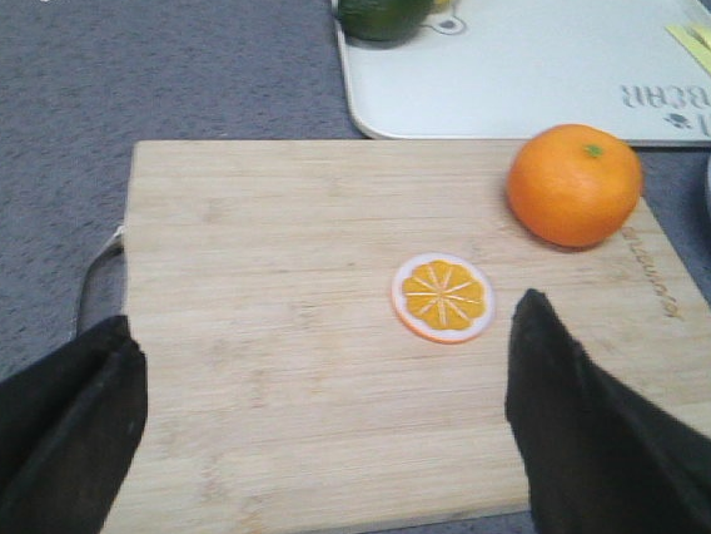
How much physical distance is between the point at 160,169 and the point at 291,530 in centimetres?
21.8

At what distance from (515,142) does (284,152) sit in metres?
0.16

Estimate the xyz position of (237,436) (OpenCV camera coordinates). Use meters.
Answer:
(-0.053, 0.075, 0.278)

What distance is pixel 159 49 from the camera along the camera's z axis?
46.6 cm

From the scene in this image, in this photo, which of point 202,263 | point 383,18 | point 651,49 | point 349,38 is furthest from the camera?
point 651,49

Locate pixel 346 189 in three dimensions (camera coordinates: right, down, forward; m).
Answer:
(-0.006, -0.048, 0.380)

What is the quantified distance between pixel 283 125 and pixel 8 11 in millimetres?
246

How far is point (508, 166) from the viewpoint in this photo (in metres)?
0.42

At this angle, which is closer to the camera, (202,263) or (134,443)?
(134,443)

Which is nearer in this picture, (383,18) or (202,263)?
(202,263)

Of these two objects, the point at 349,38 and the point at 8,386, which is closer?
the point at 8,386

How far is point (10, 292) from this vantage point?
0.32m

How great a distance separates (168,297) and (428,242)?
0.15 meters

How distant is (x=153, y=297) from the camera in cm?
31.4

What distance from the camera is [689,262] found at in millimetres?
398

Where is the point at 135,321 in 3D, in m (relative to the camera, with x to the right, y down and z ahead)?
(-0.108, 0.027, 0.304)

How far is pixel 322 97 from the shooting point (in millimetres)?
457

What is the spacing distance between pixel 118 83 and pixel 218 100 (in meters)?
0.07

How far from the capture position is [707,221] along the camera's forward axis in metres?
0.42

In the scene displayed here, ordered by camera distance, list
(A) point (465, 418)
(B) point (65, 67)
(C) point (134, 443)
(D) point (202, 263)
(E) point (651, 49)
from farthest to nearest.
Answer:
(E) point (651, 49), (B) point (65, 67), (D) point (202, 263), (A) point (465, 418), (C) point (134, 443)

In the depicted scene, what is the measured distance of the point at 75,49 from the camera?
45.2 centimetres

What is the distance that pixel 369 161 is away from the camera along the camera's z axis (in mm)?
399

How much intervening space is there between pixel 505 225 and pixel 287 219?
0.444ft
